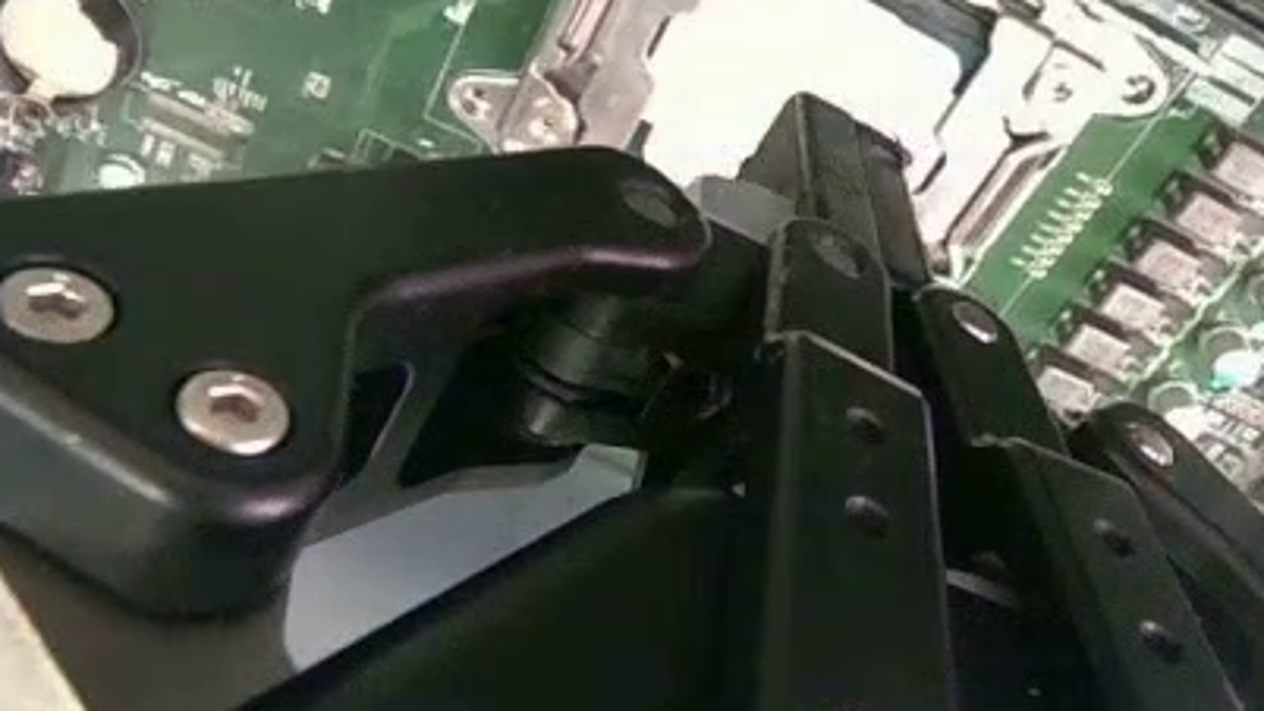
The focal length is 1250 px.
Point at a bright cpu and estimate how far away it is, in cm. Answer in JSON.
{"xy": [809, 36], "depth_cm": 19.6}
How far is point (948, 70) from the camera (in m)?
0.198
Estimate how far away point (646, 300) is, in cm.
10.8
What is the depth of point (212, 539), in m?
0.066
